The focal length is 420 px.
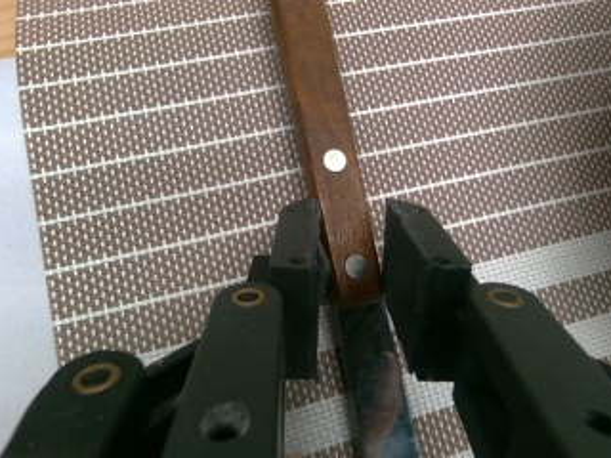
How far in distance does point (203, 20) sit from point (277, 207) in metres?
0.062

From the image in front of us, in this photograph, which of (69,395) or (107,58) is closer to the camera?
(69,395)

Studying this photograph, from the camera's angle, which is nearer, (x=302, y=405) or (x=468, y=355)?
(x=468, y=355)

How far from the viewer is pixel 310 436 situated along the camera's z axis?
0.103 m

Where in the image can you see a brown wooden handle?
[331, 144]

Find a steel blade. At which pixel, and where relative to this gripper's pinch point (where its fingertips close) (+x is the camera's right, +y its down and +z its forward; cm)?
(373, 380), offset (0.4, 3.2, -1.9)

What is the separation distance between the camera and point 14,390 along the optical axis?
0.099 metres

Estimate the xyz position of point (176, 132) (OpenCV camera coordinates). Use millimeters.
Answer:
(-36, -27, 116)

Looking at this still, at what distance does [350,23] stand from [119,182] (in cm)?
8.4

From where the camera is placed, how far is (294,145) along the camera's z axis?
0.388 feet

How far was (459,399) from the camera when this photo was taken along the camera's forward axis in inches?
2.94

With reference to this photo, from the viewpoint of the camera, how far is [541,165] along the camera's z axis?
125 millimetres

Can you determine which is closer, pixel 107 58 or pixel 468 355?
pixel 468 355

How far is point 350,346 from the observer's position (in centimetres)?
9.3

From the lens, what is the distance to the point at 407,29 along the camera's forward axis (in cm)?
13.0

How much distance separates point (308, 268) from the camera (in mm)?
73

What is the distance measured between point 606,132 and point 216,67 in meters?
0.122

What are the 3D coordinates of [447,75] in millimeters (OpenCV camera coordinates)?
(44, -48, 128)

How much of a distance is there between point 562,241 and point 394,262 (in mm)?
64
